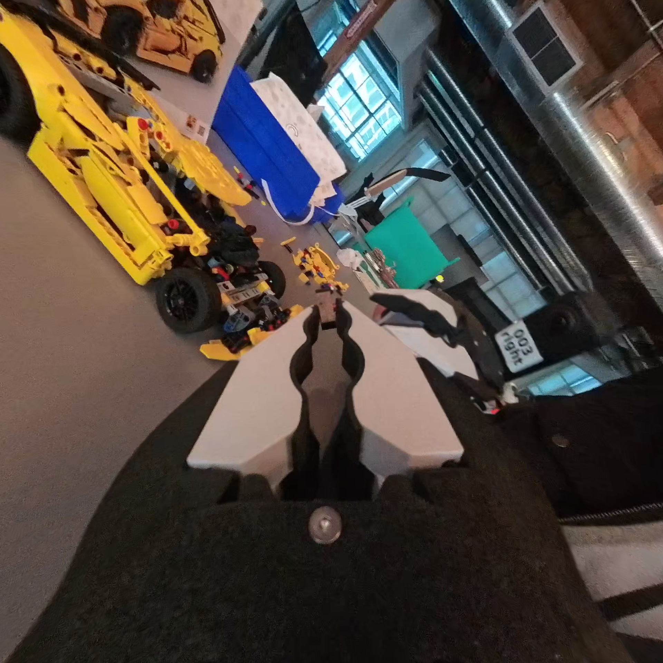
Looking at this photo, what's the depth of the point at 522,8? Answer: The camera is 265.5 cm from the point at 522,8.
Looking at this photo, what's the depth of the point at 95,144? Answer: The camera is 15.4 cm from the point at 95,144.
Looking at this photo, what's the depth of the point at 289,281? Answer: The camera is 38.9 cm from the point at 289,281.
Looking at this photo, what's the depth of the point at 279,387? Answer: The camera is 8.4 cm from the point at 279,387.
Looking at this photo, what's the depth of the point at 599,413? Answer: The camera is 32.0 cm from the point at 599,413.
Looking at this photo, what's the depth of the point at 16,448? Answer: The camera is 10.3 cm from the point at 16,448.
